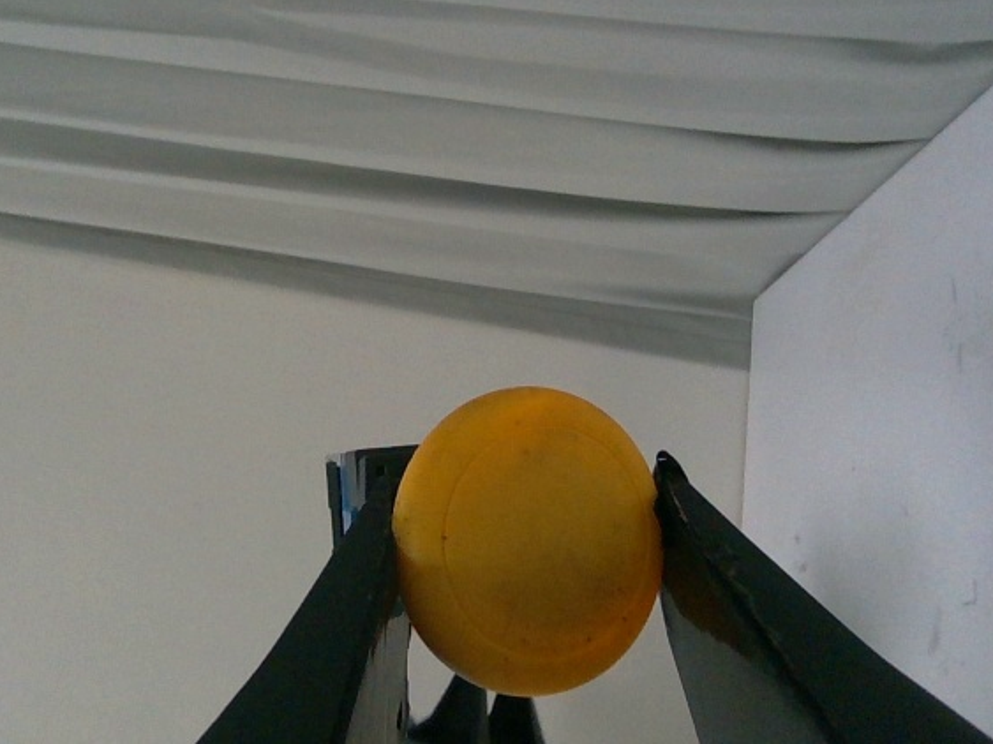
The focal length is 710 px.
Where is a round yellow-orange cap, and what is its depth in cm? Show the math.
Position in the image: (524, 522)
Endpoints: (512, 388), (542, 693)
Size in pixels = √((542 − 512)² + (693 − 388)²) = 306 px
True size ≈ 3.7 cm
Depth = focal length × true size / size in pixels = 710 × 3.7 / 306 = 8.6 cm
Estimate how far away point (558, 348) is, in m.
0.876
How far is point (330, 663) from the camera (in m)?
0.066
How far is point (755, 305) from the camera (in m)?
0.871
